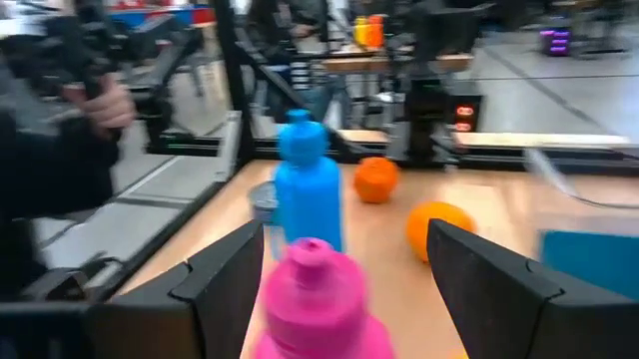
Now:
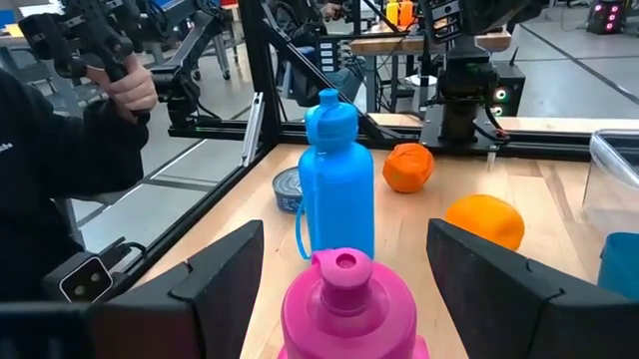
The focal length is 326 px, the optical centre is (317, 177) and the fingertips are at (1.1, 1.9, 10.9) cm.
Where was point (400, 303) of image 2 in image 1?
[353, 281]
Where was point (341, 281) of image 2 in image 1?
[307, 261]
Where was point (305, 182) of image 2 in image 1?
[280, 195]
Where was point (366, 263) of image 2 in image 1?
[328, 250]
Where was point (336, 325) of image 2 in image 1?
[305, 298]
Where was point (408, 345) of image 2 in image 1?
[360, 315]
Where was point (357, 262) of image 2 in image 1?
[321, 249]
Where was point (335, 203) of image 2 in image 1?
[308, 213]
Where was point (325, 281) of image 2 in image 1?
[295, 264]
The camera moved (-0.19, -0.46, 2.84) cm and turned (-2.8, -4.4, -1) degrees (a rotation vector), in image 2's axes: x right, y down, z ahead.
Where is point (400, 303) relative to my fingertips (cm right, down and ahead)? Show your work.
Same point in image 1: (353, 281)
Lens distortion: small
Without the rotation = (353, 281) rotated by (2.8, 4.4, 1) degrees = (376, 266)
Shift in y = 266 − 303 = -37 px
Pixels from centre = 266 − 177 = 89 px
Depth = (focal length × move down − pixels from centre × move ahead) / shift = (326 × (-0.46) − 89 × 2.84) / (-37) = (-149.96 − 252.76) / (-37) = -402.72 / (-37) = 10.9 cm
Right of the camera = (x − centre x) × depth / focal length = (400 − 317) × 10.9 / 326 = 2.8 cm
Down from the camera = (y − centre y) × depth / focal length = (303 − 177) × 10.9 / 326 = 4.2 cm
From the fingertips = (right, down, depth) − fingertips = (2.8, 4.2, 10.9) − (1.1, 1.9, 10.9) = (1.7, 2.3, 0.0) cm
Between the fingers? no
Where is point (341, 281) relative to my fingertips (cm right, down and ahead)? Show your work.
Same point in image 1: (307, 261)
Lens distortion: small
Without the rotation = (307, 261) rotated by (2.8, 4.4, 1) degrees = (331, 244)
Shift in y = 244 − 281 = -37 px
Pixels from centre = 244 − 177 = 67 px
Depth = (focal length × move down − pixels from centre × move ahead) / shift = (326 × (-0.46) − 67 × 2.84) / (-37) = (-149.96 − 190.28) / (-37) = -340.24 / (-37) = 9.2 cm
Right of the camera = (x − centre x) × depth / focal length = (341 − 317) × 9.2 / 326 = 0.7 cm
Down from the camera = (y − centre y) × depth / focal length = (281 − 177) × 9.2 / 326 = 2.9 cm
From the fingertips = (right, down, depth) − fingertips = (0.7, 2.9, 9.2) − (1.1, 1.9, 10.9) = (-0.4, 1.0, -1.7) cm
Between the fingers? yes
